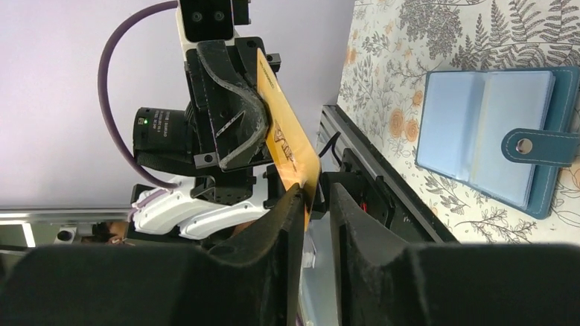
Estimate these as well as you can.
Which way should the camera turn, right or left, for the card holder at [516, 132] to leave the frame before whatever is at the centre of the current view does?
left
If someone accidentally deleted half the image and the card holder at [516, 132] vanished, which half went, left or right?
right
